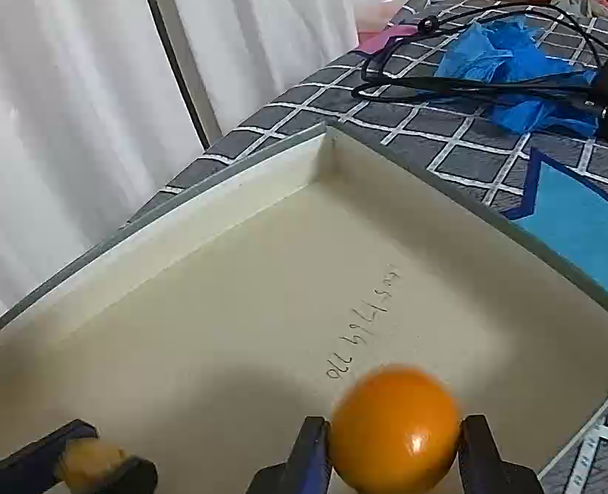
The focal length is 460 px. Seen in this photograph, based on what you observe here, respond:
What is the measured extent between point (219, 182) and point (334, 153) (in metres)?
0.064

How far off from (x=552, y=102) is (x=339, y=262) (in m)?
0.191

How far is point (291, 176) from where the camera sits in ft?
0.790

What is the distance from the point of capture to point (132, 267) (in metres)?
0.214

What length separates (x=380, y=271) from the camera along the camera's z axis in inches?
7.46

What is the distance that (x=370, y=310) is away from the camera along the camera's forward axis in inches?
6.94

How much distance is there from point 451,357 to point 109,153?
0.598 meters

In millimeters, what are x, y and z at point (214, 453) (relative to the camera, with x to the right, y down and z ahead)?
(-33, 70, 146)

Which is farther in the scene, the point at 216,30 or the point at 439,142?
the point at 216,30

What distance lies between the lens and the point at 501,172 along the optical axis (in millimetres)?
246

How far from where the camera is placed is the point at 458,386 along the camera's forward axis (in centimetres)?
14.5

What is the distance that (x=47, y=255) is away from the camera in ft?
1.891

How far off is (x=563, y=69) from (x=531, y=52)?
0.030 metres

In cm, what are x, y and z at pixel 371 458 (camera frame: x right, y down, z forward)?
(1.4, 4.6, 9.2)

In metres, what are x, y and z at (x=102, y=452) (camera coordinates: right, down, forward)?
(-0.069, 0.063, 0.129)

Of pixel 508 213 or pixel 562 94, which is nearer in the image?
pixel 508 213

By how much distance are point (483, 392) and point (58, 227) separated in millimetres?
606

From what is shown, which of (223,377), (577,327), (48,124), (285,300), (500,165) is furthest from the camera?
(48,124)

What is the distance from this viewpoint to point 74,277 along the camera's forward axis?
0.201 metres

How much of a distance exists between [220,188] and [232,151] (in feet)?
0.339

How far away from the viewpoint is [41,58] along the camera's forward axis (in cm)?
46.8

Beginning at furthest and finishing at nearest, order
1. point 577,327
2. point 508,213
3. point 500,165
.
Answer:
1. point 500,165
2. point 508,213
3. point 577,327

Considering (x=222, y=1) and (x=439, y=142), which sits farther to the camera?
(x=222, y=1)
